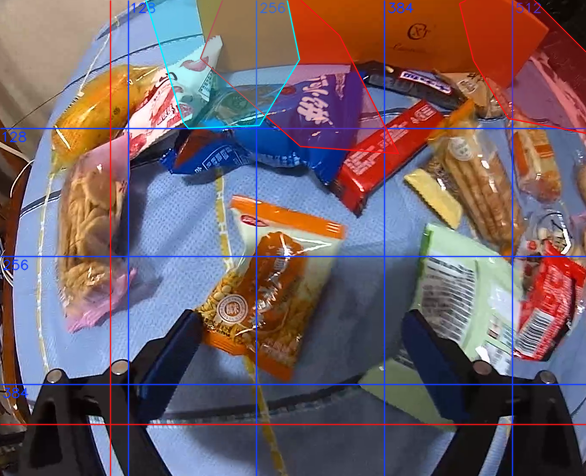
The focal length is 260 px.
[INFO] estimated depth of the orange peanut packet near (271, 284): 4.8 in
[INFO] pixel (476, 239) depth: 5.7 in
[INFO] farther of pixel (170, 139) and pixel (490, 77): pixel (490, 77)
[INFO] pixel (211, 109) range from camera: 5.2 in
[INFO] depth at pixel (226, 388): 4.6 in
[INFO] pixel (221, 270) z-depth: 5.3 in
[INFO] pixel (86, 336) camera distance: 4.7 in
